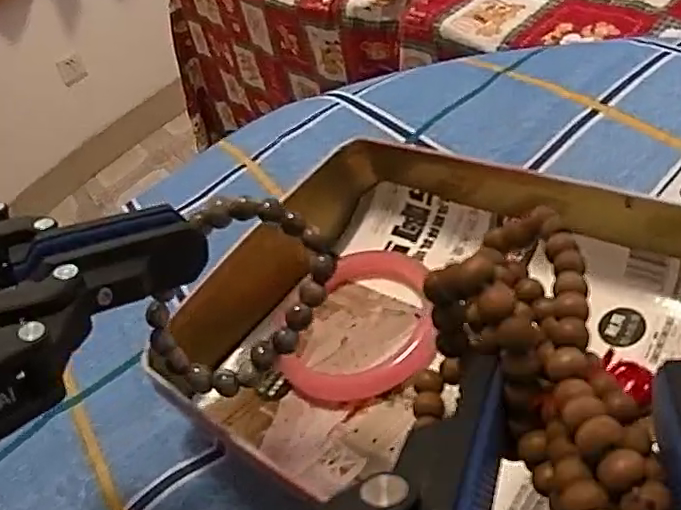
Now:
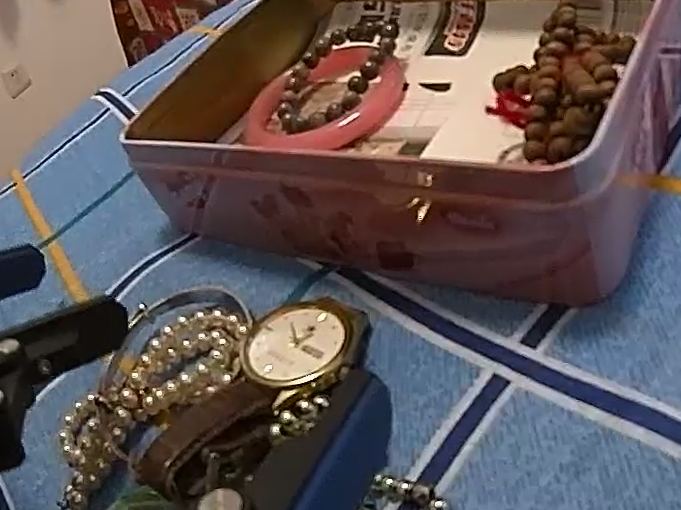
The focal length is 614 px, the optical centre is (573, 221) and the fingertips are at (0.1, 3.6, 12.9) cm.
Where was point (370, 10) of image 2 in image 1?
[416, 200]
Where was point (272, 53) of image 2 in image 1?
[308, 234]
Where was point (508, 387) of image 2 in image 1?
out of view
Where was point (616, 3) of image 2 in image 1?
out of view
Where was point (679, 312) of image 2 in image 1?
out of view
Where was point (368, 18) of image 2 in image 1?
[413, 209]
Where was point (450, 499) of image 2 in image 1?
out of view
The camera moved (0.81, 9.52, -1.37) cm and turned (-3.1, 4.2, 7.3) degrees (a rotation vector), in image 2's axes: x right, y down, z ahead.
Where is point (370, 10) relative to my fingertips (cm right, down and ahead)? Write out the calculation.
In image 1: (416, 200)
Lens distortion: too large to triangulate
Depth by eye: about 29.6 cm
Right of the camera: about -10.6 cm
Down from the camera: about -11.1 cm
From the fingertips = (right, down, depth) - fingertips = (-10.6, -11.1, 29.6) - (0.1, 3.6, 12.9) = (-10.7, -14.7, 16.7) cm
Is that point where the fingertips would close? no
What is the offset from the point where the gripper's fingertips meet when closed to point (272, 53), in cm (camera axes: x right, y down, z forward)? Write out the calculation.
In image 1: (308, 234)
Lens distortion: too large to triangulate
Depth by eye: about 27.3 cm
Right of the camera: about -15.1 cm
Down from the camera: about -8.4 cm
From the fingertips = (right, down, depth) - fingertips = (-15.1, -8.4, 27.3) - (0.1, 3.6, 12.9) = (-15.2, -12.0, 14.4) cm
Is that point where the fingertips would close? no
